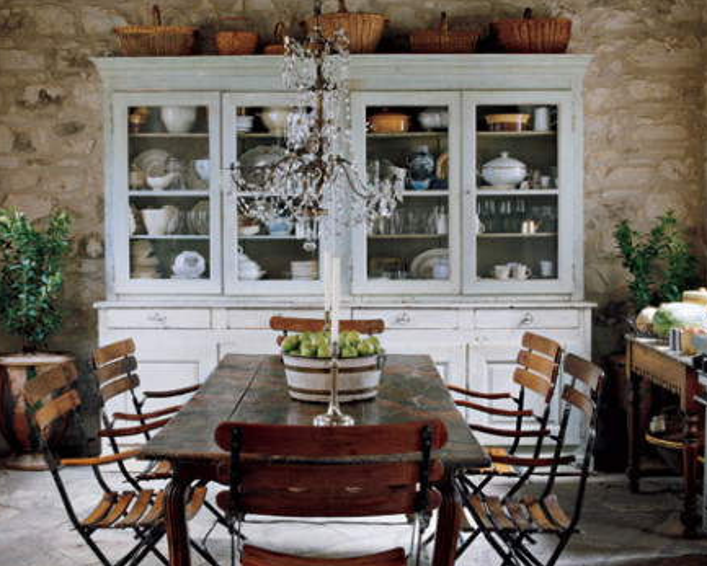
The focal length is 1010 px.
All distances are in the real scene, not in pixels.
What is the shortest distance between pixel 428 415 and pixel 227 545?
1.50 metres

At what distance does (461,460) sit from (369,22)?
3853 millimetres

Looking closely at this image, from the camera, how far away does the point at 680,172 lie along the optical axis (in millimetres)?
6701

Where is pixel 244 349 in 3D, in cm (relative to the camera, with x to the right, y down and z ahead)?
(-67, 41, 618)

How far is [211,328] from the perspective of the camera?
243 inches

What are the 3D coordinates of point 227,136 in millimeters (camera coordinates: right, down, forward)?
(-780, -910, 6318)

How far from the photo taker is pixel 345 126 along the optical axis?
6.32m

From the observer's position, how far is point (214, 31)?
6.67 m

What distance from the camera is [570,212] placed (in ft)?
20.7

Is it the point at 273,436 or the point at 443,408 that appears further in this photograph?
the point at 443,408

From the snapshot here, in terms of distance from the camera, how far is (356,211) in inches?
244

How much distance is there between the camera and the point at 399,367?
15.6ft

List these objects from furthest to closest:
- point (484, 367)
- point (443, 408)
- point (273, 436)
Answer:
point (484, 367)
point (443, 408)
point (273, 436)

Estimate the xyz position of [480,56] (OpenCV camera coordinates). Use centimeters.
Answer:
(78, -138, 625)

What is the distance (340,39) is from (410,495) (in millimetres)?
3626

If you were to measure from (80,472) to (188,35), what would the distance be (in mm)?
2784

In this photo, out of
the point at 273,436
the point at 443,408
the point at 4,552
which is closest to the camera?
the point at 273,436

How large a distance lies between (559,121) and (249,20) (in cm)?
211

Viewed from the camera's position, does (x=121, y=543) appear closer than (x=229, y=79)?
Yes

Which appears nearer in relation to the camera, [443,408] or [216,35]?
[443,408]

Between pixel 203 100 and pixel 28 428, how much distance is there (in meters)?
2.29

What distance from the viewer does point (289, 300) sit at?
631 centimetres

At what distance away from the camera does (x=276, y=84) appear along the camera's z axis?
6315 millimetres
